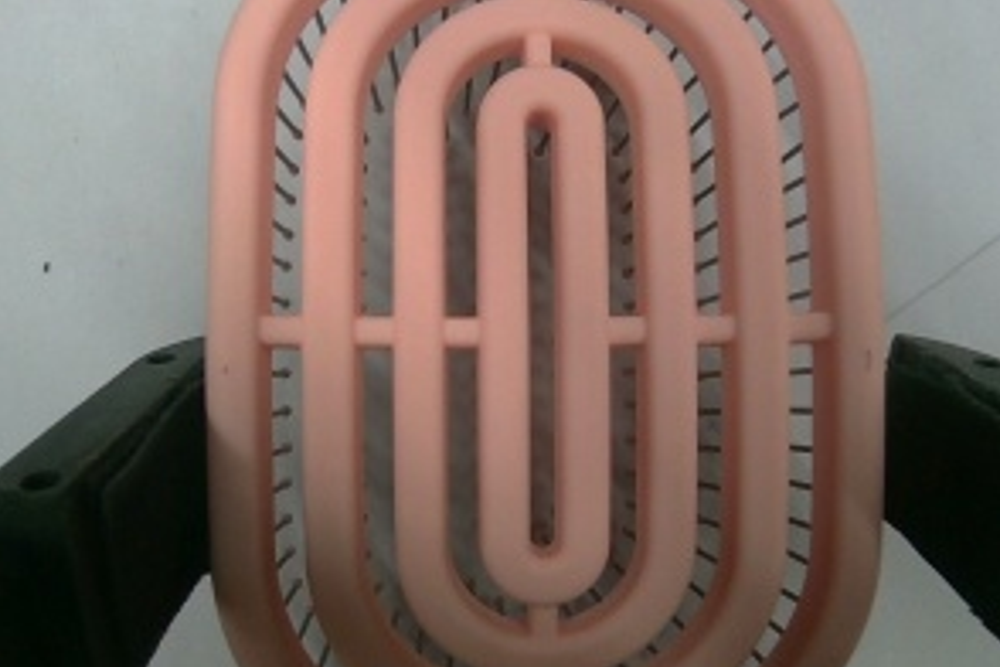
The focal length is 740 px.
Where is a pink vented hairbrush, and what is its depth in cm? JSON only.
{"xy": [556, 168], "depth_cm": 7.6}
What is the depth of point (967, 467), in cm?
7.5
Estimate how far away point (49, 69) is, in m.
0.12
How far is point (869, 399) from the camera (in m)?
0.08
